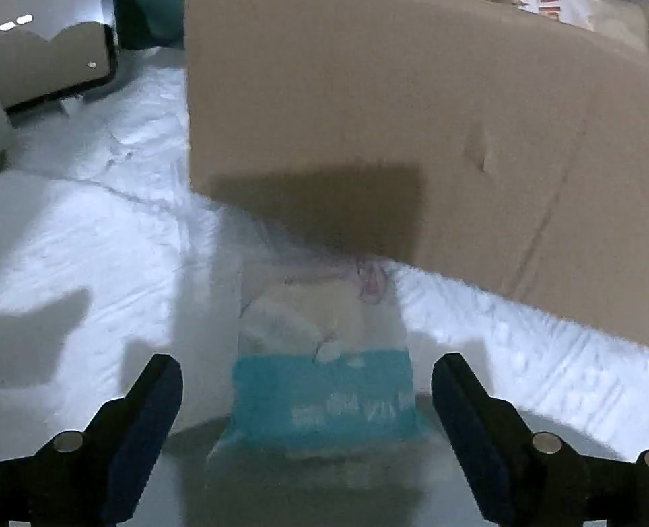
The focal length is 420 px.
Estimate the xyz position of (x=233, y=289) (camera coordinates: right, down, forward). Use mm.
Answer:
(-43, 12, 192)

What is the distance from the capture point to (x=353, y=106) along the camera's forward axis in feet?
0.458

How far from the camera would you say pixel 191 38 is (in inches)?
5.66

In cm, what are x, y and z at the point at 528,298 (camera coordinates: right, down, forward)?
(8.6, 1.5, 15.9)

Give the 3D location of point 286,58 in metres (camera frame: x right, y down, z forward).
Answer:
(-0.013, -0.074, 0.137)

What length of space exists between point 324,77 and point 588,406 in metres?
0.176

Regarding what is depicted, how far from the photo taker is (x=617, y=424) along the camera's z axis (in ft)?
0.468

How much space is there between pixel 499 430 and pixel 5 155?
369mm

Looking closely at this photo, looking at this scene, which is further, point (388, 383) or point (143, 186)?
point (143, 186)

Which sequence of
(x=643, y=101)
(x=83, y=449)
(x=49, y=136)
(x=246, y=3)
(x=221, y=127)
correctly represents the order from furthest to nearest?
(x=49, y=136) > (x=221, y=127) > (x=246, y=3) > (x=643, y=101) > (x=83, y=449)

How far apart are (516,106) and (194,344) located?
0.157m

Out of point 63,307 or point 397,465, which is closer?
point 397,465

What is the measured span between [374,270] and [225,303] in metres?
0.072

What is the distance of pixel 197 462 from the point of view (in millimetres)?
139

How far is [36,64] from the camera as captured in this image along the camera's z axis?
0.274 m

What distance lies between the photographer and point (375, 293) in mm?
191

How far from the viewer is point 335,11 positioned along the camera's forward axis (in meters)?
0.121

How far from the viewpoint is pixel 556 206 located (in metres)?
0.132

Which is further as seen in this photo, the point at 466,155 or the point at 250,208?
the point at 250,208

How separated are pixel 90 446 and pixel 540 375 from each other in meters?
0.171

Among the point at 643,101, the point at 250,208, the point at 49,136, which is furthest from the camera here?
the point at 49,136

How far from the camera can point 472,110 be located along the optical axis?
125 millimetres

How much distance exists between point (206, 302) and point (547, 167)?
154 millimetres
